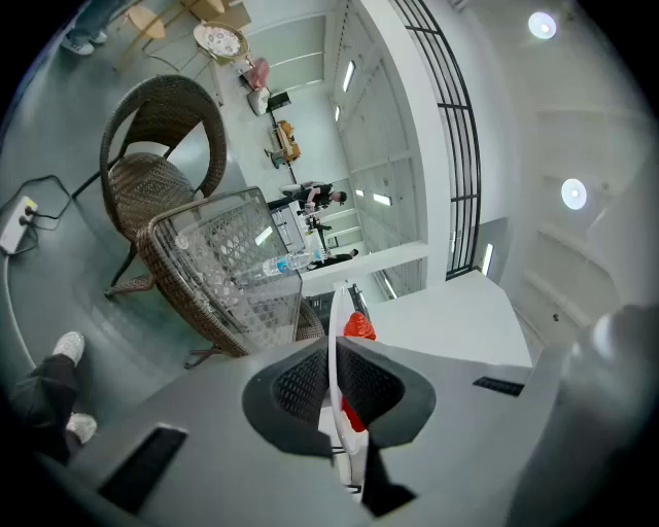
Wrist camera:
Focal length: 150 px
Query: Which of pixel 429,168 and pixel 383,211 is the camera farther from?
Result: pixel 383,211
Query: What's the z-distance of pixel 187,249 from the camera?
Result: ~0.26 m
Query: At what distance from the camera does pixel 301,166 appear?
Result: ~5.56 m
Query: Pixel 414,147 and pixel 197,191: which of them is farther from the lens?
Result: pixel 414,147
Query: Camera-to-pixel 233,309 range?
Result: ~0.35 m
